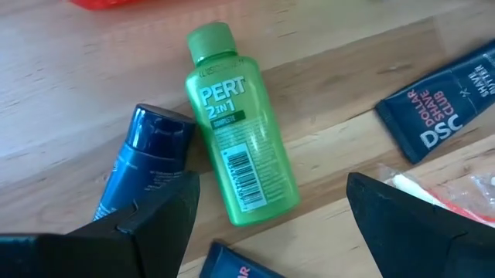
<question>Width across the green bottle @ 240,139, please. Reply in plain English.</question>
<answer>Edge to edge, the green bottle @ 240,139 spans 3.5 centimetres.</answer>
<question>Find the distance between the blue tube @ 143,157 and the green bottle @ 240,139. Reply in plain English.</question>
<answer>From the blue tube @ 143,157 to the green bottle @ 240,139 it is 4.3 centimetres.</answer>
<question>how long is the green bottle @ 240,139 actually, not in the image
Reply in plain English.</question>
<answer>Physically, the green bottle @ 240,139 is about 9.4 centimetres in length.</answer>
